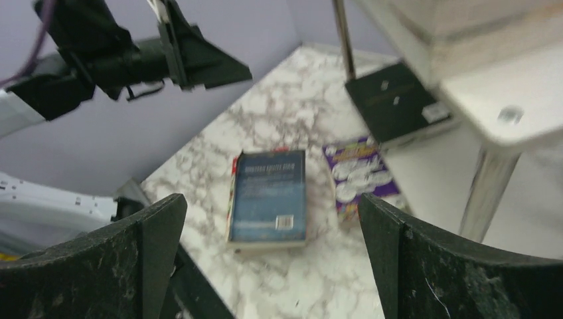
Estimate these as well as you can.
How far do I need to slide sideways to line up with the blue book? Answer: left: 2.2cm
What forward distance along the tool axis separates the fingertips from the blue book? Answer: approximately 16.8cm
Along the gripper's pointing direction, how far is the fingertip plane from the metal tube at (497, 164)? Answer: approximately 4.4cm
